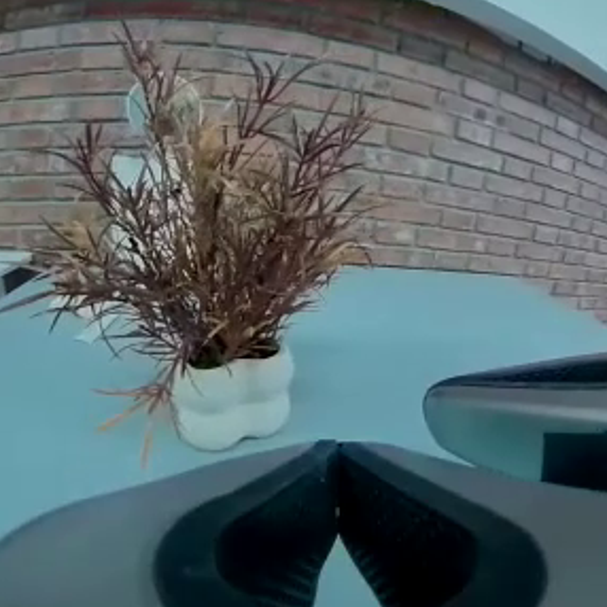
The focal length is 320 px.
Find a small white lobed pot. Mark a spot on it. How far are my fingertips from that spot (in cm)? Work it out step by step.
Where the fingertips would meet: pixel (350, 437), depth ≈ 11.0 cm
Small white lobed pot: pixel (232, 395), depth ≈ 21.3 cm
Ahead = object depth − fingertip depth = 21.3 − 11.0 = 10.3 cm
Right of the fingertips ≈ -7.5 cm
Down from the fingertips ≈ 2.1 cm
Total distance = √(ahead² + right² + down²) = √(10.3² + (-7.5)² + 2.1²) = 12.9 cm
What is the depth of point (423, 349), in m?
0.42
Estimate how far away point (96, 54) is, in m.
0.50
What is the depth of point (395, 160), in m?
0.72
